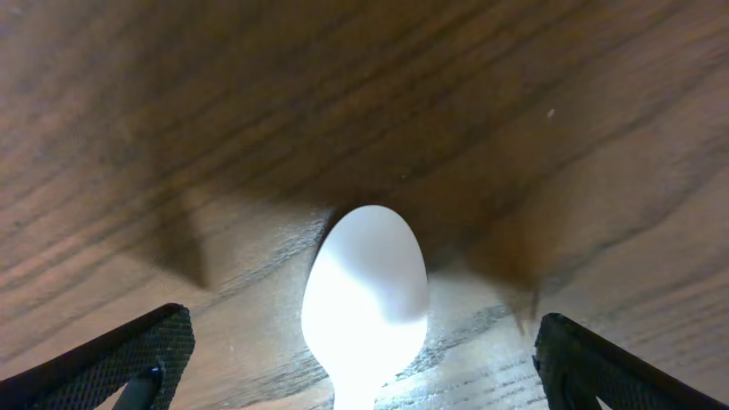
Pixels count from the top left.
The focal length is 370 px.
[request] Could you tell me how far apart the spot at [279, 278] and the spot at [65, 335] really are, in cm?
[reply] 7cm
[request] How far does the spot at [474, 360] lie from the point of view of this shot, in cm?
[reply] 11cm
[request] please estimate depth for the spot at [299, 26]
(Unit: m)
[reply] 0.08m
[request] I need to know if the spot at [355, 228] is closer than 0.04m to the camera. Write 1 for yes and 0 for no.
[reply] 0
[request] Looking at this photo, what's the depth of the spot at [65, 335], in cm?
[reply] 12cm
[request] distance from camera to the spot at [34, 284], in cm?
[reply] 11cm
